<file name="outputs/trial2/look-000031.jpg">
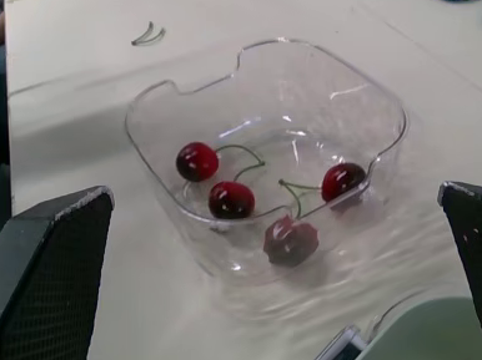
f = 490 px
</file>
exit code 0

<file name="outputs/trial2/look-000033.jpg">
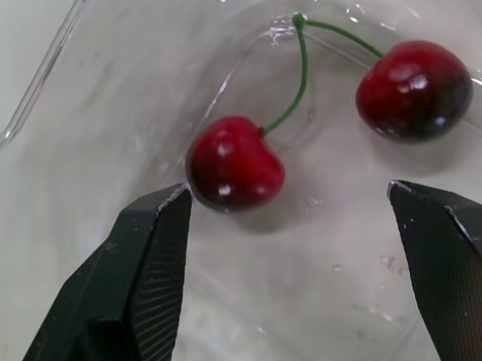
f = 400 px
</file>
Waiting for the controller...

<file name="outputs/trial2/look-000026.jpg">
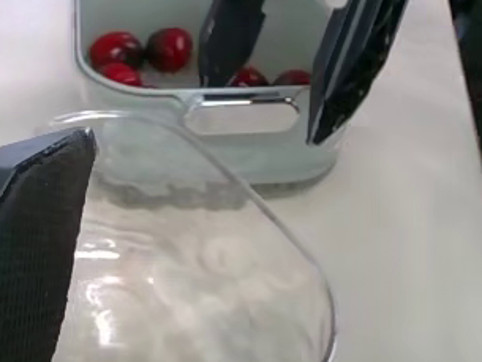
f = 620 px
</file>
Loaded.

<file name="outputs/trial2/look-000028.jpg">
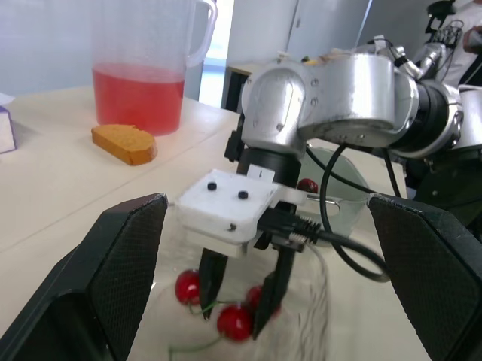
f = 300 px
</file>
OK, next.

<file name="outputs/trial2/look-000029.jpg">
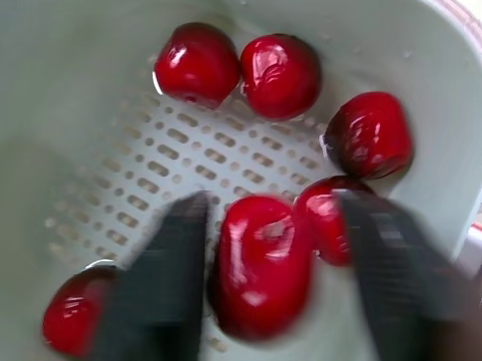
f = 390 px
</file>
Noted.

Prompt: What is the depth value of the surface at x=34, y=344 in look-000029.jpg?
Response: 5.5 inches

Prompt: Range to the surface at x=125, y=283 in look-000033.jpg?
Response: 2.5 inches

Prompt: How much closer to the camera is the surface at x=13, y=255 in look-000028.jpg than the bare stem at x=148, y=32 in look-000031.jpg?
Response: 11.5 inches

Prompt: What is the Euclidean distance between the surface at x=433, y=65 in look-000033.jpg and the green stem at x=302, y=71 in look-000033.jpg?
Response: 1.6 inches

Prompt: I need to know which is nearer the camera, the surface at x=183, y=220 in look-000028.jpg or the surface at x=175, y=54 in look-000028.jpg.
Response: the surface at x=183, y=220 in look-000028.jpg

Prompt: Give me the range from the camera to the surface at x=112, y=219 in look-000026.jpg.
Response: 12.5 inches

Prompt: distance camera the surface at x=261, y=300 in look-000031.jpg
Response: 11.7 inches

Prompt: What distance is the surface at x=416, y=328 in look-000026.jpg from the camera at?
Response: 11.5 inches

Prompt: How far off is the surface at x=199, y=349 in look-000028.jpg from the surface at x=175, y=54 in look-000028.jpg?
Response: 19.0 inches

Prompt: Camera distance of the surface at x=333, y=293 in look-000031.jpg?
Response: 11.5 inches

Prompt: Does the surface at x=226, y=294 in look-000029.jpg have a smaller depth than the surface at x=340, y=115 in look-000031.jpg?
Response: yes

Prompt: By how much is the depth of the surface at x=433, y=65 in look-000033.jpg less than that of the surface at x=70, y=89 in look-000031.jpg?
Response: 15.3 inches

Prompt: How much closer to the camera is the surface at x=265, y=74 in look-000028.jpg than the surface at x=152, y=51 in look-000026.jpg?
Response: 6.8 inches

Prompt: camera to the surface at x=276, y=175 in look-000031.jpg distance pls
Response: 14.4 inches

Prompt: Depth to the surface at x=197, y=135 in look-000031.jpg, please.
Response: 16.4 inches

